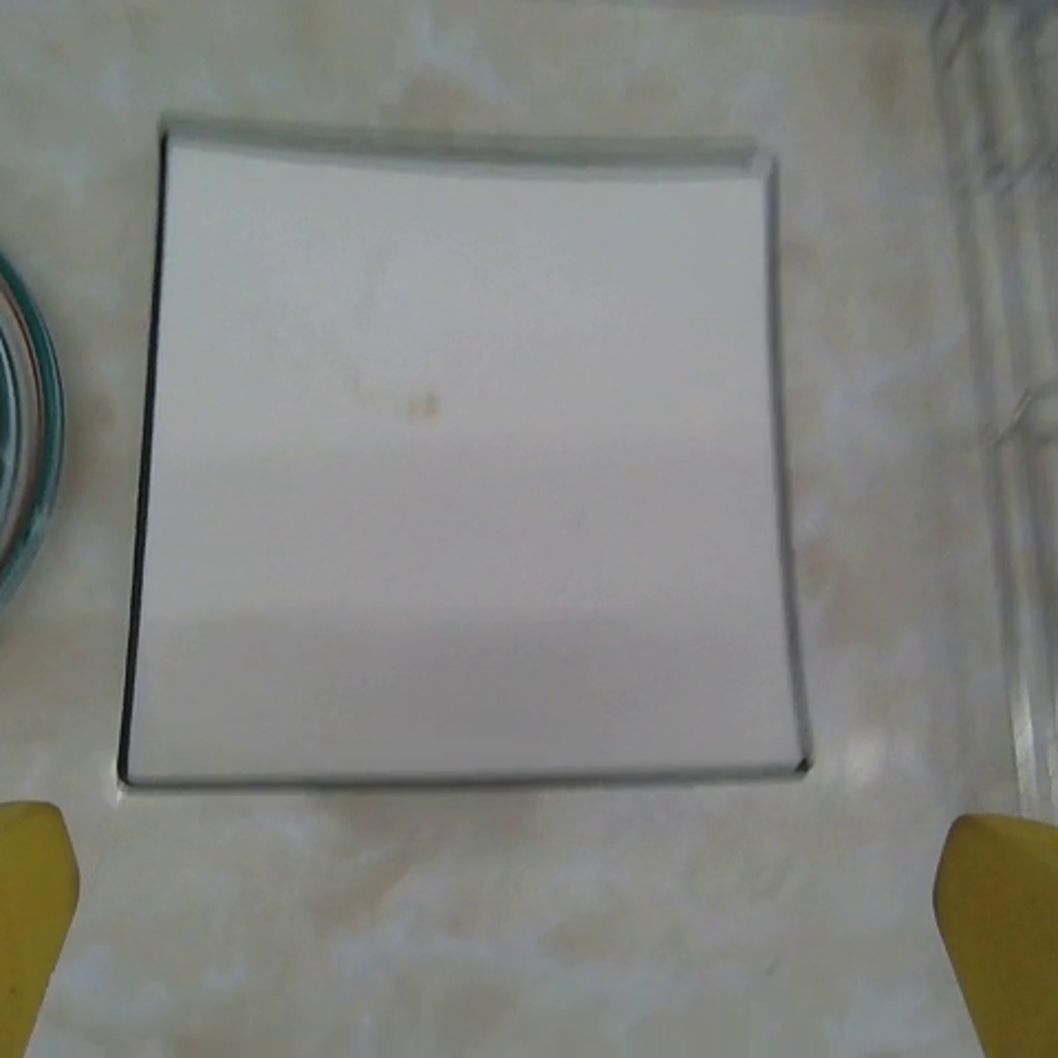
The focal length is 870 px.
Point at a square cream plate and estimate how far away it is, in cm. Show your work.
Location: (461, 527)
Edges: (463, 142), (463, 779)
Apparent size = 779 − 142 = 637 px
Physical size ≈ 23.9 cm
Depth = focal length × physical size ÷ apparent size = 870 × 23.9 ÷ 637 = 32.6 cm
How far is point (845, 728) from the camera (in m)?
0.319
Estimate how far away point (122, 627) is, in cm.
29.9
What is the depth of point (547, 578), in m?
0.315
